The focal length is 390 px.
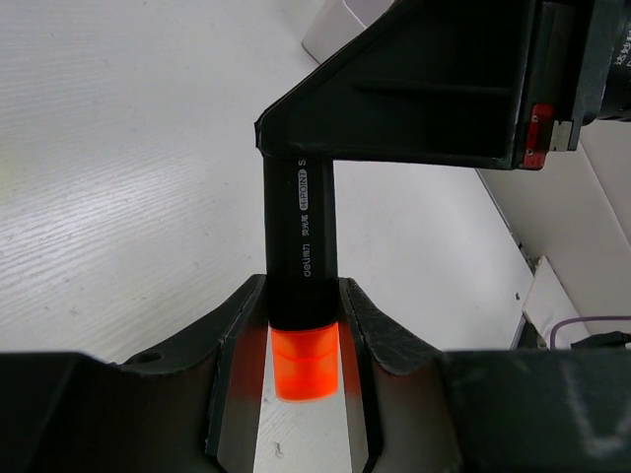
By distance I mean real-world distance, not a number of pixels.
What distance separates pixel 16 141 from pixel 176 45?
15.9 cm

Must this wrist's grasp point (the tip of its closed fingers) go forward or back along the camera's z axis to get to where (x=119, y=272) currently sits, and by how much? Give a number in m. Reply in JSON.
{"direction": "forward", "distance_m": 0.092}

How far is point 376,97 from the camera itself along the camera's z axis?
123 millimetres

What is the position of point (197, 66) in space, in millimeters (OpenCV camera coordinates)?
(-106, -154, 335)

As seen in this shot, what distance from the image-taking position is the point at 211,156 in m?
0.315

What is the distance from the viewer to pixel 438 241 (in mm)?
504

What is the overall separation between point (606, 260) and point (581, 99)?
704 millimetres

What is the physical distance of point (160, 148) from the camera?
0.941ft

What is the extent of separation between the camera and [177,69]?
320 mm

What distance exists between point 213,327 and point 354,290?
49 mm

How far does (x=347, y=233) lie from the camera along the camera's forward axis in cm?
39.3

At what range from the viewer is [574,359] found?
0.033m

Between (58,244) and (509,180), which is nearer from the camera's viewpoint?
(58,244)

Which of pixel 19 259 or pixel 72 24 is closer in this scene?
pixel 19 259

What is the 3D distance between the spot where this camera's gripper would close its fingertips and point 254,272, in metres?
0.163

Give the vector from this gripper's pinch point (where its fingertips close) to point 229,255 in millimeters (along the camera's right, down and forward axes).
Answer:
(-63, -6, 147)

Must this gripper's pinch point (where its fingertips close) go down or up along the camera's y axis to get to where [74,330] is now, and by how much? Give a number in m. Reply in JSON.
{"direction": "down", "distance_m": 0.034}

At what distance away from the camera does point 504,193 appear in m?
0.718

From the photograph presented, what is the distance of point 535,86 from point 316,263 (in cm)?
9.0

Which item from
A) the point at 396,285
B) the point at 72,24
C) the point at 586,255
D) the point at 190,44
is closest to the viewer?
the point at 72,24

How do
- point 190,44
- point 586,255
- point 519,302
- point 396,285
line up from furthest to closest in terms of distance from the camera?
1. point 586,255
2. point 519,302
3. point 396,285
4. point 190,44

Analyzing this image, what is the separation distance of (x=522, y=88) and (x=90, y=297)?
9.43 inches

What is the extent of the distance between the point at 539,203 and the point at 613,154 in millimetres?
132

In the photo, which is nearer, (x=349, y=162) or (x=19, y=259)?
(x=19, y=259)

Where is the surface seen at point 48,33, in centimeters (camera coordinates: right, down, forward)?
(-18.3, -14.1, 25.9)

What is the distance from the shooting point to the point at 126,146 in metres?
0.270

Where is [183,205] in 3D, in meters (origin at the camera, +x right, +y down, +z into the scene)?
(-0.099, -0.027, 0.285)
